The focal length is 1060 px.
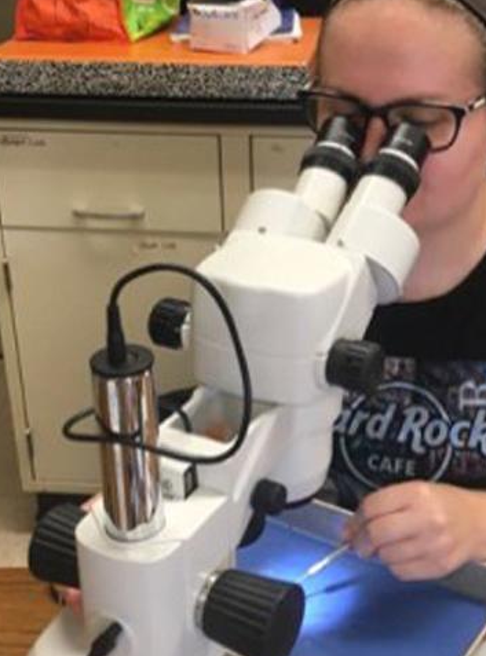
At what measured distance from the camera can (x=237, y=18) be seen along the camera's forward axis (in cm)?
199

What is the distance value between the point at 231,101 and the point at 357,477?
1.02 metres

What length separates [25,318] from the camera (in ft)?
7.25

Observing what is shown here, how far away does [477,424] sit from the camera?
1062 mm

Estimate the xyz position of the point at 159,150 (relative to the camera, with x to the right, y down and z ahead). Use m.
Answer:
(-0.16, -0.34, 2.01)

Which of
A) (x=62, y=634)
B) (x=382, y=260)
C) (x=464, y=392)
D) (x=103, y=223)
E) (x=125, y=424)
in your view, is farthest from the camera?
(x=103, y=223)

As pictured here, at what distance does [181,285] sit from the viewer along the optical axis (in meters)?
2.05

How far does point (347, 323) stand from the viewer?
2.13ft

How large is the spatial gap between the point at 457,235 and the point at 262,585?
0.55 m

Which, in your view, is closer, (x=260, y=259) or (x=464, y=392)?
(x=260, y=259)

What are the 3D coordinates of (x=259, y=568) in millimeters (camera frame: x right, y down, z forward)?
(14, 192, 857)

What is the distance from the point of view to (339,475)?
1117 mm

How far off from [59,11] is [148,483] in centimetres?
171

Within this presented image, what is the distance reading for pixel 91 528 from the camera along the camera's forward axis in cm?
59

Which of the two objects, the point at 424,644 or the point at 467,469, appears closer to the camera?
the point at 424,644

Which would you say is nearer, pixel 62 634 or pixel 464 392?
pixel 62 634

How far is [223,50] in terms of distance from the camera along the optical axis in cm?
202

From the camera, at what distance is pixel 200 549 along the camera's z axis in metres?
0.59

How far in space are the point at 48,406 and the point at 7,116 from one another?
0.63m

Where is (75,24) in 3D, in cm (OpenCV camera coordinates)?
(-33, -60, 210)

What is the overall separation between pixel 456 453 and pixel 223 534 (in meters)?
0.52

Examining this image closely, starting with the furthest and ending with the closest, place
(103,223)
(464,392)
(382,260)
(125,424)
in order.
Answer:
(103,223)
(464,392)
(382,260)
(125,424)

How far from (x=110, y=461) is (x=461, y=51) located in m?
0.52
